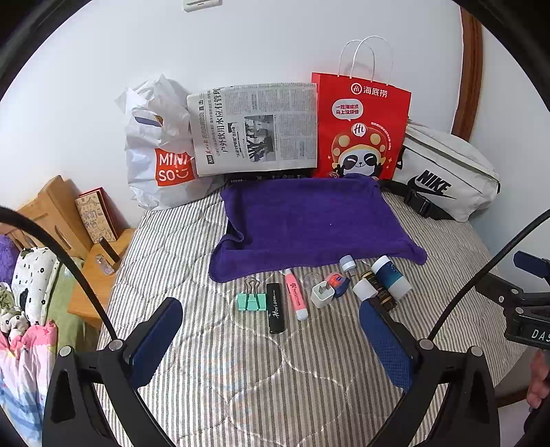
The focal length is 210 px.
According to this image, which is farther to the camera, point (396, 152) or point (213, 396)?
point (396, 152)

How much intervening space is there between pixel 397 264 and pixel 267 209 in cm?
28.5

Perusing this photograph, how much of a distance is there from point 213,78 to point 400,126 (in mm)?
465

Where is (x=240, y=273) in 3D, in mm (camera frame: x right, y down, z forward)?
(-49, 56, 340)

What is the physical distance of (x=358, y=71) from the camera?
365mm

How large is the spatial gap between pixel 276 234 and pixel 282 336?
0.191 meters

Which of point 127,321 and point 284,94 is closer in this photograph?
point 127,321

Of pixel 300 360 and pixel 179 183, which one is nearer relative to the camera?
pixel 300 360

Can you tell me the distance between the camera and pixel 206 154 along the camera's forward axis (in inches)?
14.21

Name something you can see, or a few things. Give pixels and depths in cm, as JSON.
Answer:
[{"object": "black Horizon stick", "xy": [276, 308], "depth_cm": 29.2}, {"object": "white roll", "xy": [365, 290], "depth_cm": 28.6}, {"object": "orange-blue tin", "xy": [339, 284], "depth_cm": 30.2}, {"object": "newspaper", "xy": [254, 127], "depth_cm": 40.1}, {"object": "red paper bag", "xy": [361, 127], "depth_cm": 40.0}, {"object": "purple towel", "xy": [309, 220], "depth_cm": 42.0}]

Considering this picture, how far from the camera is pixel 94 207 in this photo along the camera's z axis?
0.570 m

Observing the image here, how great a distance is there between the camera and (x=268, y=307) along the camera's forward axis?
29.5 centimetres

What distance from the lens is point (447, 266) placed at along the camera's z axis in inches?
12.68

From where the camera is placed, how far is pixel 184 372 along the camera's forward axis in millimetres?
234

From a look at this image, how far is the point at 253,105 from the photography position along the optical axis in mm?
372

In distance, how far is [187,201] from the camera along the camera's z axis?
0.481 metres

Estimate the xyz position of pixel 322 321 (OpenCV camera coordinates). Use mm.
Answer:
(76, 120, 283)

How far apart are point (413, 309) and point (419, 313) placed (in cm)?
1.5
